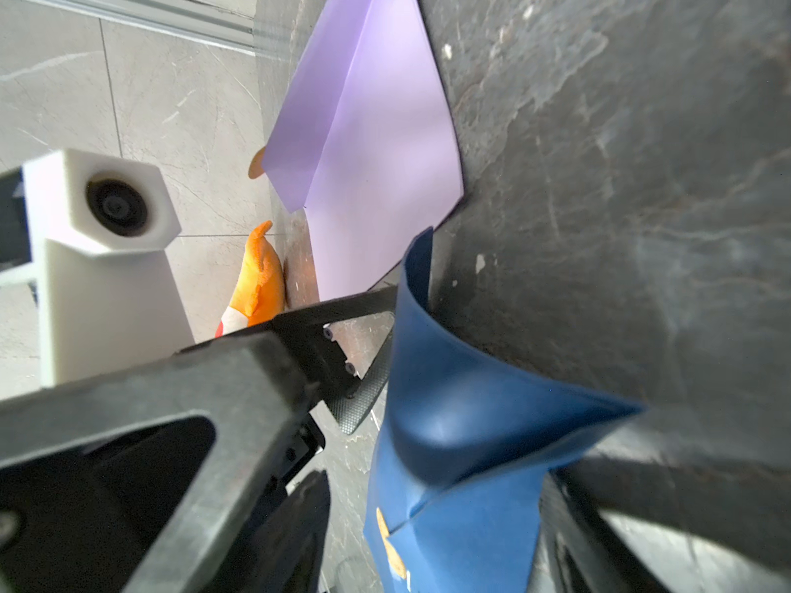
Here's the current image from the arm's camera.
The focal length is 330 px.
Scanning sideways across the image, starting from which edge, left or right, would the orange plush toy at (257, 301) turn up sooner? left
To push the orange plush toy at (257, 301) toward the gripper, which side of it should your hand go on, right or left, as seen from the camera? left
